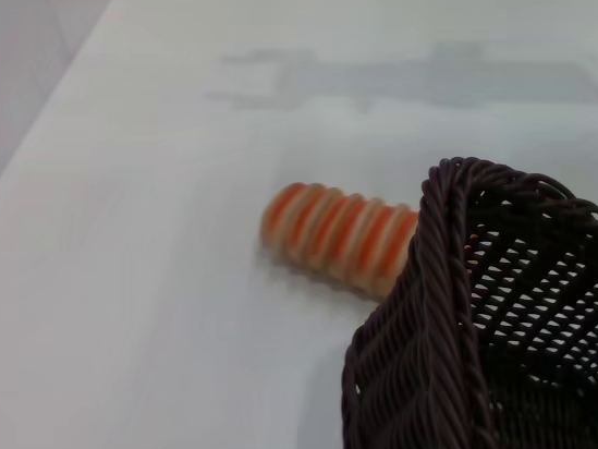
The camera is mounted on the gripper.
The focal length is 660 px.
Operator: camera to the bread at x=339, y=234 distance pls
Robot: about 44.8 cm
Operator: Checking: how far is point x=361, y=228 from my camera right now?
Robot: about 44.5 cm
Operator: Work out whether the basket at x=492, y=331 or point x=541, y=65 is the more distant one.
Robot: point x=541, y=65
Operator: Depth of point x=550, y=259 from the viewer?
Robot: about 36.0 cm
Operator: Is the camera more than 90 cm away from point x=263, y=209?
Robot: no
